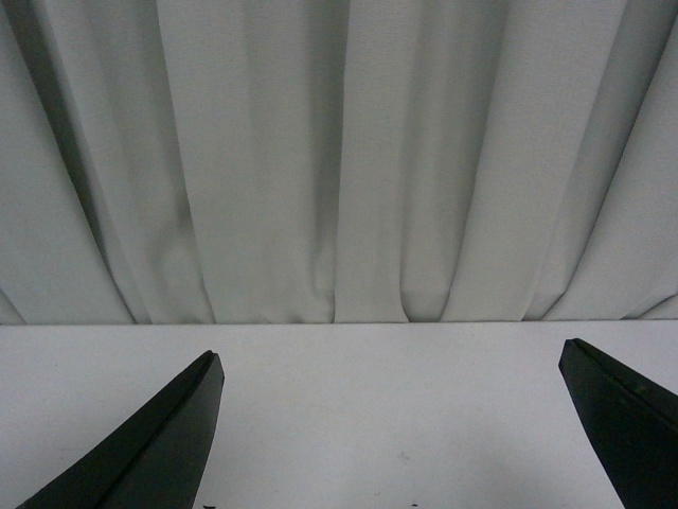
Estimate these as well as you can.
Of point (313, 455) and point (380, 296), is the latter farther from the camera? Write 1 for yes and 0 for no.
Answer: 1
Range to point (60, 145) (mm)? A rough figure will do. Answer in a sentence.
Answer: In this image, the depth of point (60, 145) is roughly 389mm.
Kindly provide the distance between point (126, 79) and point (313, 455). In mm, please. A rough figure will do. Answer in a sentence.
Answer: Between point (126, 79) and point (313, 455), the distance is 356mm.
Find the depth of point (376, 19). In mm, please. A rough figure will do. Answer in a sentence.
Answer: In this image, the depth of point (376, 19) is roughly 297mm.
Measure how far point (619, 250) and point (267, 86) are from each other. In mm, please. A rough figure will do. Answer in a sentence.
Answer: Measured in 3D, the distance from point (619, 250) to point (267, 86) is 379mm.
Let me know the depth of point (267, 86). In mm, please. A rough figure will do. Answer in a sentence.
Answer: Seen from the camera, point (267, 86) lies at a depth of 333mm.
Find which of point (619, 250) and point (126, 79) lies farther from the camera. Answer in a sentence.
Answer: Given point (619, 250) and point (126, 79), the farther one from the lens is point (619, 250).
